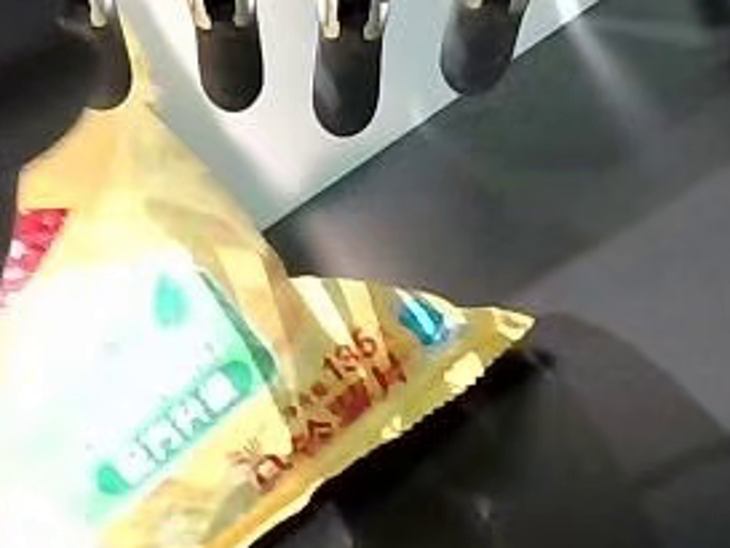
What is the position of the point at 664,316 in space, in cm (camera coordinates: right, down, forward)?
(7.0, 1.1, 21.9)

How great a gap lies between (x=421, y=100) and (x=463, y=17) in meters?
0.248

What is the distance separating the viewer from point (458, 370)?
0.205 metres

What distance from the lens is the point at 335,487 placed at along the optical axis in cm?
22.1

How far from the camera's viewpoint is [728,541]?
162 millimetres

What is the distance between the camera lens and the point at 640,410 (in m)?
0.198

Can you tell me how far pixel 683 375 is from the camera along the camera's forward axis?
201 mm

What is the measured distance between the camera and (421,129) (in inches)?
15.95

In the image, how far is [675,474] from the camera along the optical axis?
7.05 inches

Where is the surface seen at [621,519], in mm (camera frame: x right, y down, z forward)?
(49, 48, 175)

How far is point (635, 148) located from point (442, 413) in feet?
0.392

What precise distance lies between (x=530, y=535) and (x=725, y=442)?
4.1cm

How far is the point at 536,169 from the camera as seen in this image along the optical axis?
312 mm

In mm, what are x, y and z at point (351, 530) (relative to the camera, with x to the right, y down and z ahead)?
(-3, 62, 206)

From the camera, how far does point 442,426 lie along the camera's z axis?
0.222 meters
